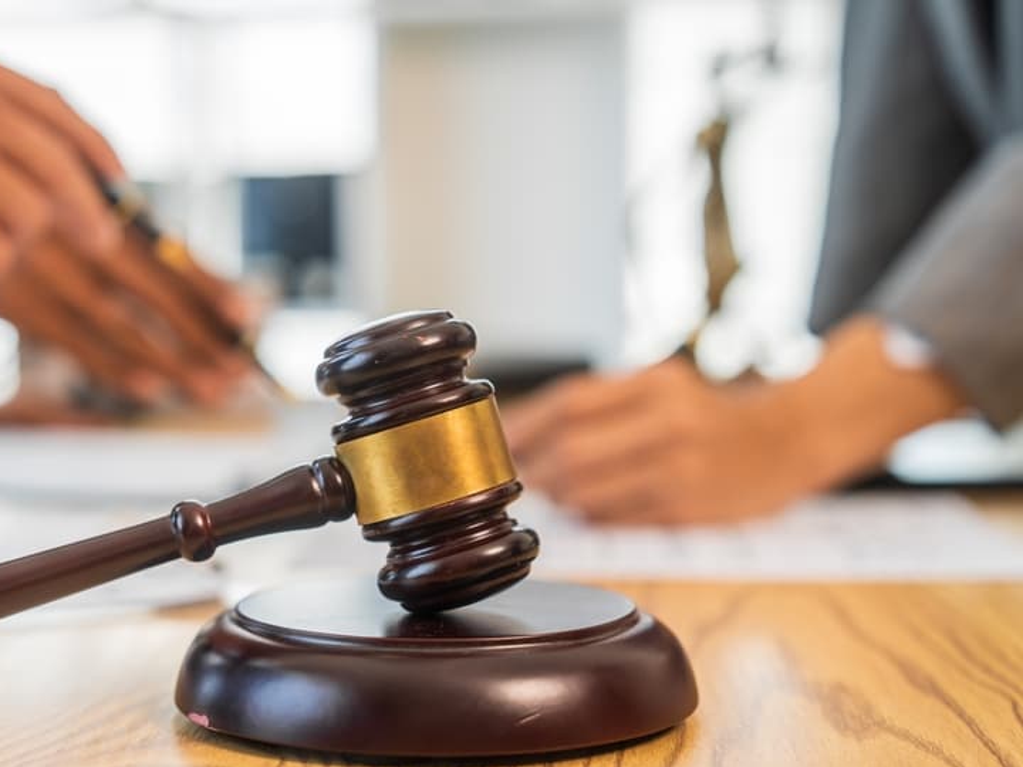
For a two-finger grasp, how wide is the gavel head (cm)? Answer in a sentence. -> I'd estimate 3.2 cm.
Can u tell how long the wooden sound block is
Measure in cm. Tell me briefly. -> About 10.3 cm, I think.
Please tell me how long the gavel head is. Measure in cm. Answer in a sentence. -> I'd put the gavel head at 6.1 cm.
